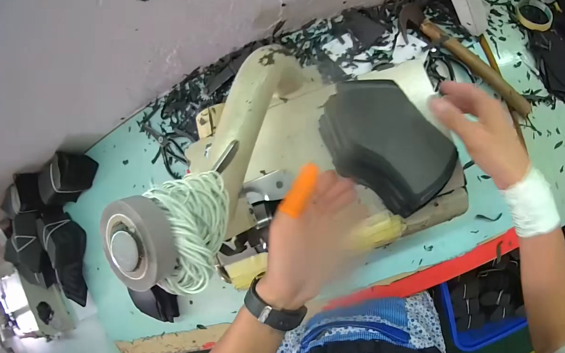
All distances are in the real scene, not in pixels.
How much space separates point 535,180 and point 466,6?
1.127 ft

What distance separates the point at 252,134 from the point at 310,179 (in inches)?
2.63

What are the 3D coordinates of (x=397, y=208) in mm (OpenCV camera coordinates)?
(129, 35, 307)

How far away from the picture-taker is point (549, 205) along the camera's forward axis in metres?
0.179

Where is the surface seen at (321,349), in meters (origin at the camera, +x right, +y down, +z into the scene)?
(0.045, 0.236, 0.340)

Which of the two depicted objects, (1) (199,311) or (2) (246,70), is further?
(1) (199,311)

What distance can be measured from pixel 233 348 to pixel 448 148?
307 millimetres

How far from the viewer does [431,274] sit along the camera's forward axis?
45.0 cm

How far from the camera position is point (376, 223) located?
334 millimetres

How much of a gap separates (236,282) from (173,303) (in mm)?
264

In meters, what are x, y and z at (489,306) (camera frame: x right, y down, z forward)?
(0.810, 0.520, 0.845)

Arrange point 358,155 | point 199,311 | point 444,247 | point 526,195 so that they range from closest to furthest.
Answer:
point 526,195, point 358,155, point 444,247, point 199,311

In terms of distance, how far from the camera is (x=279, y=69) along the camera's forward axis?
0.911ft

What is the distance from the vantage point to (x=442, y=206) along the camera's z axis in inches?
12.39

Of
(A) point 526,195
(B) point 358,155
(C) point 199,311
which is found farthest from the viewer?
(C) point 199,311

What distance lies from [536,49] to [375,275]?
0.580 m

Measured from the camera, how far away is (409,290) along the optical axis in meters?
0.455

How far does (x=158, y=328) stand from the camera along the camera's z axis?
1.909 ft

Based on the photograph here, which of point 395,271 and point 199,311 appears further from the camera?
point 199,311

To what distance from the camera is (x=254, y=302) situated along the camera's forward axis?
25.3 centimetres

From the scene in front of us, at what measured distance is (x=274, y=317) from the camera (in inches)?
9.62

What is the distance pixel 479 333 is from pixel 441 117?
43.60 inches
